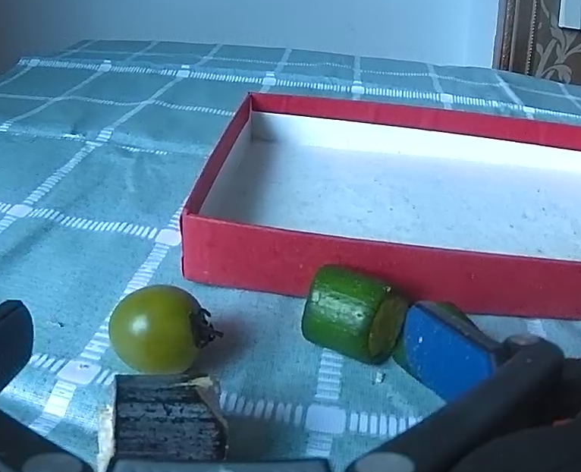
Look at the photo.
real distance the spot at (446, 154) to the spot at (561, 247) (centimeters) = 12.1
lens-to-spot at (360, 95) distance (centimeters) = 53.0
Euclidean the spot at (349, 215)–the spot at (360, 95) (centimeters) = 25.4
